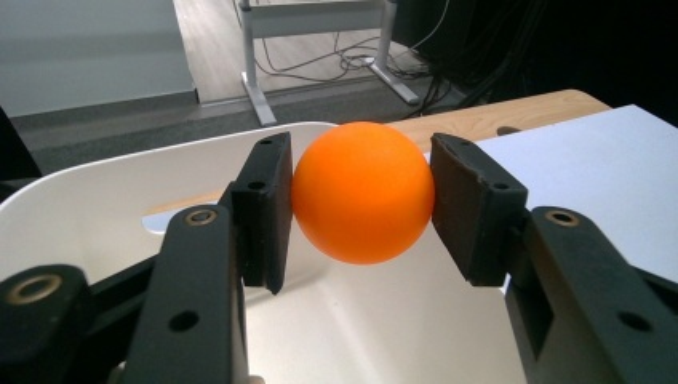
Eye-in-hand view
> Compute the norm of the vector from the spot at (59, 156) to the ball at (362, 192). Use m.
The actual distance between the spot at (59, 156) and the ball at (362, 192) is close to 1.694 m.
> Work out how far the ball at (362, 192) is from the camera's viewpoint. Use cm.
The camera sees the ball at (362, 192) at a depth of 10.0 cm.
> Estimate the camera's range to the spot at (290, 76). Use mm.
The distance from the camera to the spot at (290, 76) is 2025 mm.
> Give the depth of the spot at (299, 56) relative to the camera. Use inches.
In camera coordinates, the spot at (299, 56) has a depth of 87.6 in.
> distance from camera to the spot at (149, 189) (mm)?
In camera coordinates, the spot at (149, 189) has a depth of 193 mm.
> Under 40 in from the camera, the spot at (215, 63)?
no
